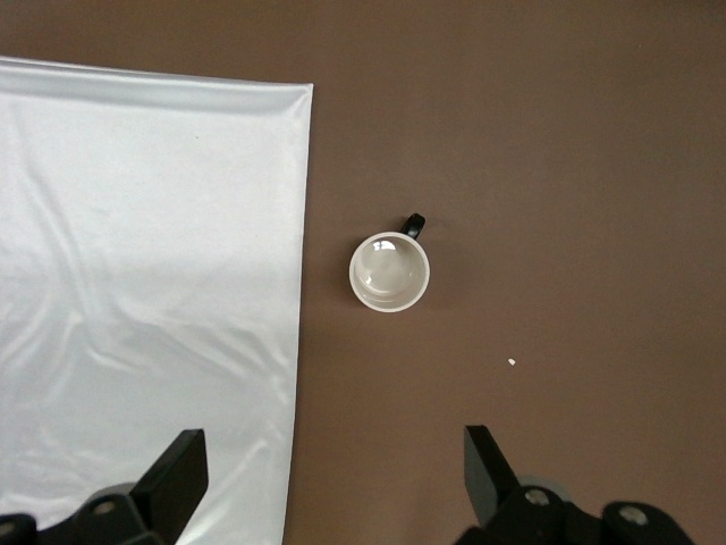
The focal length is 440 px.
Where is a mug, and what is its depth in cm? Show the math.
Pixel: (389, 271)
Edges: (354, 291), (426, 253)
Apparent size = √((426 - 354)² + (291 - 253)²) = 81 px
Actual size ≈ 10.9 cm
Distance from the camera = focal length × actual size / apparent size = 440 × 10.9 / 81 = 59.2 cm
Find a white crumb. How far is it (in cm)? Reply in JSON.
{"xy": [512, 362], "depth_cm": 62.2}
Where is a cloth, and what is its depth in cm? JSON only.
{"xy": [136, 285], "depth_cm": 59.5}
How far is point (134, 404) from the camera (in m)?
0.61
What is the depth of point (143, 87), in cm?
56.6
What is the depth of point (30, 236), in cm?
58.1
